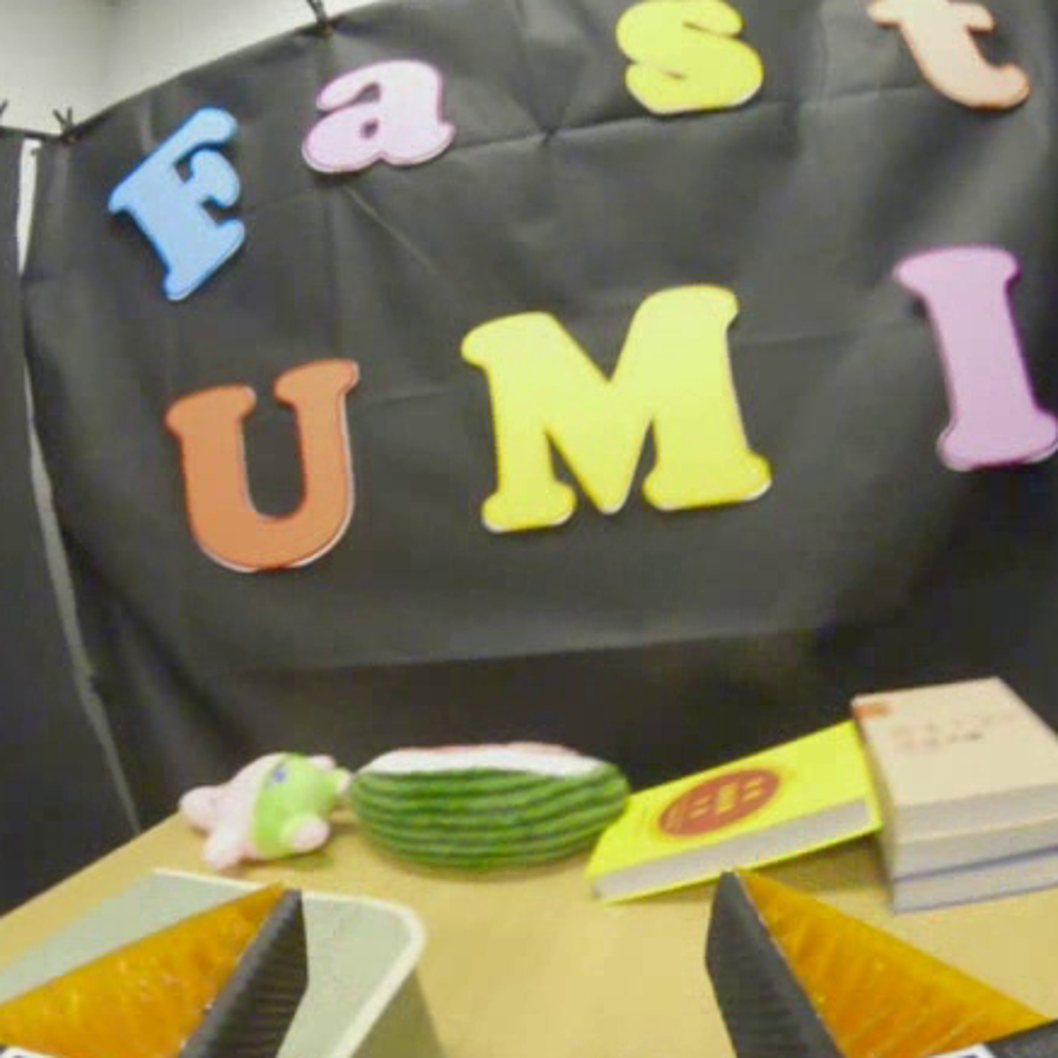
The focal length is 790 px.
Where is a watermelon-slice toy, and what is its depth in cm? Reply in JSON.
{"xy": [489, 805], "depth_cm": 76.3}
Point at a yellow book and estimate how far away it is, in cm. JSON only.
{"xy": [737, 815], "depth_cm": 69.2}
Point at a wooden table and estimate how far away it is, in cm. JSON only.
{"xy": [609, 984], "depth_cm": 53.1}
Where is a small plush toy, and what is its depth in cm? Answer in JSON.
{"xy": [266, 807], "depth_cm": 90.2}
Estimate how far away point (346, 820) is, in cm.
95.2
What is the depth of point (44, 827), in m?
1.273
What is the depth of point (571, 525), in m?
1.101
